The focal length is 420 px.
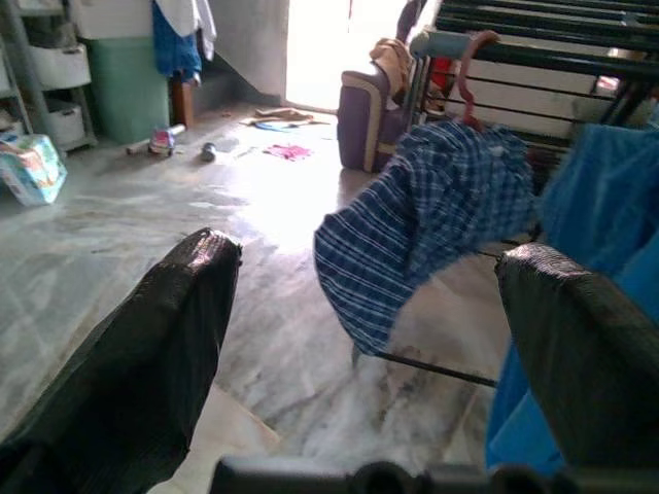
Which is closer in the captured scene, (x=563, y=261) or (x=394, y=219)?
(x=563, y=261)

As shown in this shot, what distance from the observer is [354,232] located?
52.6cm

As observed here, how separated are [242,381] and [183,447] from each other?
3.318 feet

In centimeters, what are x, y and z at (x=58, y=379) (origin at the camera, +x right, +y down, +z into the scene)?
(-4.0, 2.0, 6.1)

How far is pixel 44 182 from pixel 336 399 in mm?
1398

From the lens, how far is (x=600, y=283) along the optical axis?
0.074 m

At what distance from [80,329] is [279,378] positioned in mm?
546

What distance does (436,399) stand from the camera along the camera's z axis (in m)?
1.032

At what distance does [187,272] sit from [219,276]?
1.1 cm

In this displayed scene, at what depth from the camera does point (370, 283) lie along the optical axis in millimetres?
542

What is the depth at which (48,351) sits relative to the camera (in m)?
1.032

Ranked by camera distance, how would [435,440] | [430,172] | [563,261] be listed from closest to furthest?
[563,261], [430,172], [435,440]

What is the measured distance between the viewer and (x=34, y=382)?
0.957 m

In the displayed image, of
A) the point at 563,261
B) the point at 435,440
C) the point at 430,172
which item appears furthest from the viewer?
the point at 435,440

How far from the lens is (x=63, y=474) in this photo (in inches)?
2.21

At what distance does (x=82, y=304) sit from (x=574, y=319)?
134.7 centimetres

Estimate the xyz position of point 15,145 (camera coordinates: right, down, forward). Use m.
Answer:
(-1.183, -0.355, 1.557)

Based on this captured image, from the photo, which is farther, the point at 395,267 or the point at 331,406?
the point at 331,406

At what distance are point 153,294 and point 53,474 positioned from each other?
2.7cm

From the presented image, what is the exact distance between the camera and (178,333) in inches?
2.61

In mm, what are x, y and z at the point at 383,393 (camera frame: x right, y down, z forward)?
(124, 377, 1033)

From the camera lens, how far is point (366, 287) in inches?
21.36
